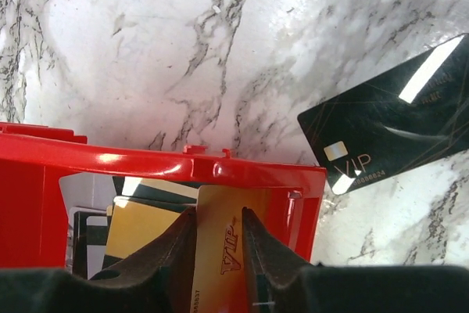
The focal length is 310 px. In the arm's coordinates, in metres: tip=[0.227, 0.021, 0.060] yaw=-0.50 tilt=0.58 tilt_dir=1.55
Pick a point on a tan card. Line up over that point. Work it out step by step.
Tan card: at (218, 303)
Spot straight below the gripper: (221, 216)
Offset right in the image ≈ 0.003 m
Offset up in the image ≈ -0.037 m
Image right, in the arm's axes = (cos(yaw), sin(yaw)) = (cos(-0.50), sin(-0.50)) = (0.878, -0.479)
Image up, in the arm's axes = (-sin(yaw), cos(yaw)) = (0.479, 0.878)
Move = offset right * image right + offset up * image up = 0.003 * (0.878, -0.479) + (-0.037) * (0.479, 0.878) = (-0.015, -0.034) m
Target = tip + move = (0.227, 0.021) + (-0.015, -0.034) = (0.212, -0.013) m
Length of the move = sqrt((-0.015)^2 + (-0.034)^2) = 0.037 m
Lined up before moving (within 0.02 m)? 0.037 >= 0.02, so no
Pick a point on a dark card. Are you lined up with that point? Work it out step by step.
Dark card: at (413, 116)
Spot straight below the gripper: (221, 216)
Offset right in the image ≈ 0.088 m
Offset up in the image ≈ 0.043 m
Image right, in the arm's axes = (cos(yaw), sin(yaw)) = (cos(-0.50), sin(-0.50)) = (0.878, -0.479)
Image up, in the arm's axes = (-sin(yaw), cos(yaw)) = (0.479, 0.878)
Move = offset right * image right + offset up * image up = 0.088 * (0.878, -0.479) + 0.043 * (0.479, 0.878) = (0.098, -0.004) m
Target = tip + move = (0.227, 0.021) + (0.098, -0.004) = (0.325, 0.017) m
Length of the move = sqrt(0.098^2 + (-0.004)^2) = 0.098 m
Lined up (within 0.02 m)? 0.098 >= 0.02, so no
